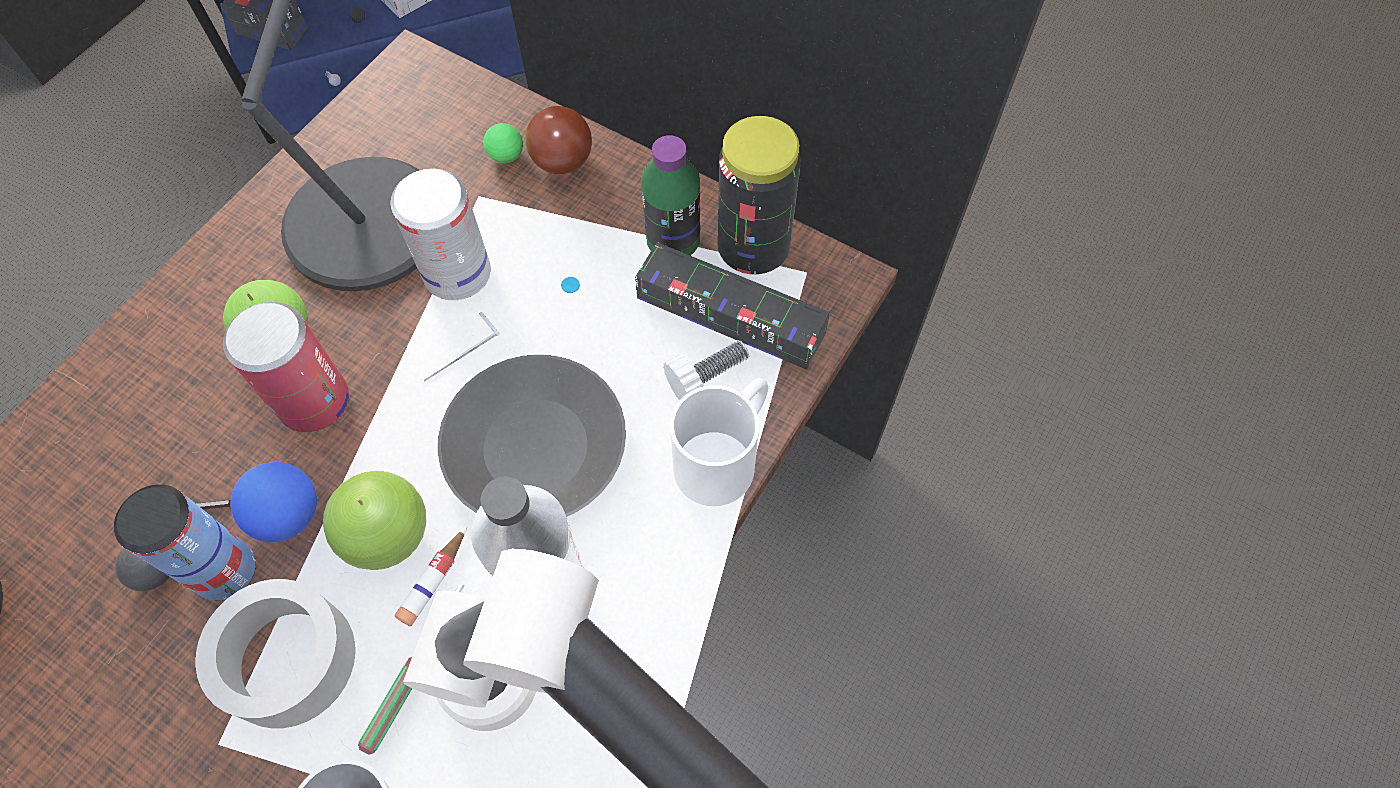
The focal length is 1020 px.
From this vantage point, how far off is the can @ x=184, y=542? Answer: ~74.7 centimeters.
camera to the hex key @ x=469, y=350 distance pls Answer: ~94.9 centimeters.
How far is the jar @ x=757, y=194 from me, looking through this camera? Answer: ~87.4 centimeters.
